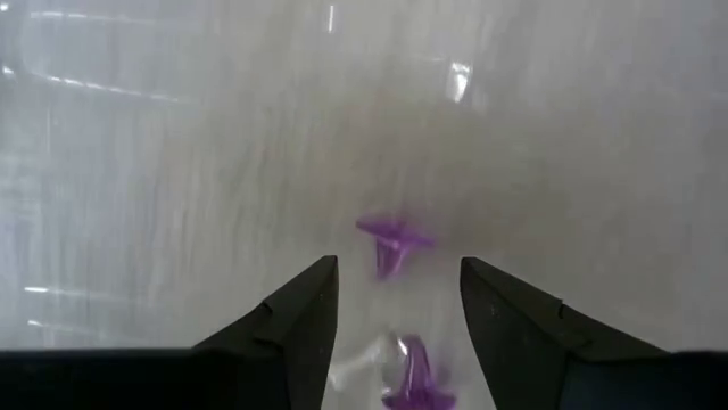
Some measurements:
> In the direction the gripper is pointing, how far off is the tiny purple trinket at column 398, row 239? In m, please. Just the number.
0.010
